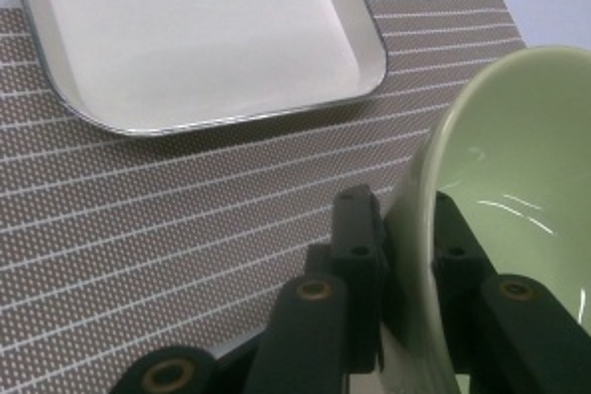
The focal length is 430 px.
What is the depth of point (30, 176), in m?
0.154
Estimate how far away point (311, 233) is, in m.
0.195
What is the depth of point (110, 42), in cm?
18.1
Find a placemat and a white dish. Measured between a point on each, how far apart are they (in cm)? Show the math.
Placemat: pixel (76, 235), depth ≈ 15.5 cm
White dish: pixel (196, 38), depth ≈ 20.0 cm
Difference in the image plane ≈ 9.2 cm
Depth difference = 20.0 − 15.5 = 4.5 cm
Straight-line distance = √(difference in the image plane² + depth difference²) = √(9.2² + 4.5²) = 10.2 cm
